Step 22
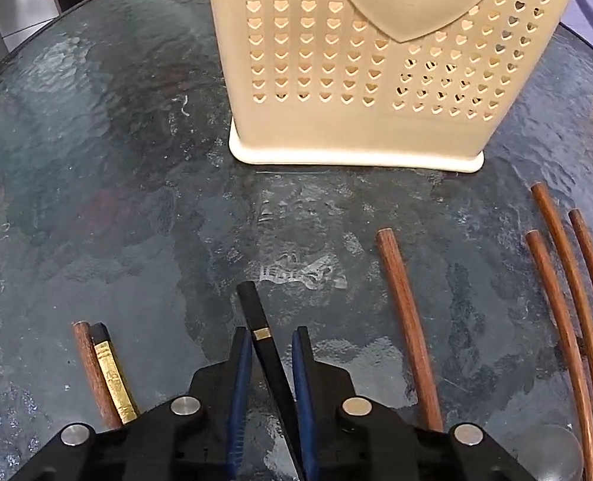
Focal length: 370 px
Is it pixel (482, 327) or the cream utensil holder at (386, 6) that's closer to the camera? the cream utensil holder at (386, 6)
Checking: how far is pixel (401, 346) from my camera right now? 13.3 cm
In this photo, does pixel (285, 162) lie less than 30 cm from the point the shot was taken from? yes
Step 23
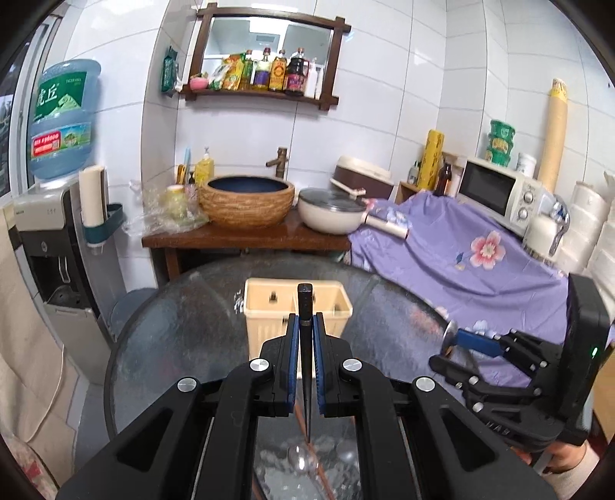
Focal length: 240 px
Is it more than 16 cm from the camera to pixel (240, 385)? no
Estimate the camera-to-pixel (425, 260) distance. 84.2 cm
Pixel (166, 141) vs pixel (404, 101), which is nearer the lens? pixel (166, 141)
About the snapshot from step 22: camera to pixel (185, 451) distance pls 6.3 cm
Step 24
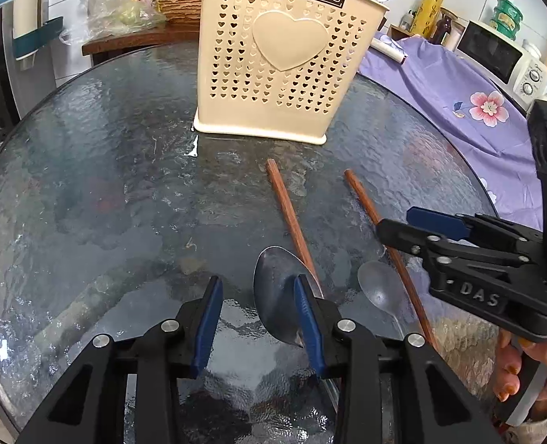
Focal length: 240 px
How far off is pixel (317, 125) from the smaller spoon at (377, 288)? 15.7 cm
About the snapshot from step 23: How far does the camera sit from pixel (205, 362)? 36.4 cm
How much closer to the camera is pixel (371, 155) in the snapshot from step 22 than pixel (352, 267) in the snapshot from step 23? 56.6 cm
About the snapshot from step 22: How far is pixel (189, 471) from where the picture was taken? 6.1 cm
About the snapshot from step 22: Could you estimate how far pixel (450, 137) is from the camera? 15.8 cm
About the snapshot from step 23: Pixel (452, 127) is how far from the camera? 105.0 cm
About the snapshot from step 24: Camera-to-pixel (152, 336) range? 6.8 cm
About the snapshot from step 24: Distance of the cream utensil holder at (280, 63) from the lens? 15.6 cm
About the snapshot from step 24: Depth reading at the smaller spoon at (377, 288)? 15.3 cm
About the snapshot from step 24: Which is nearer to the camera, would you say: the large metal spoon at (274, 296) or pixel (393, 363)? pixel (393, 363)
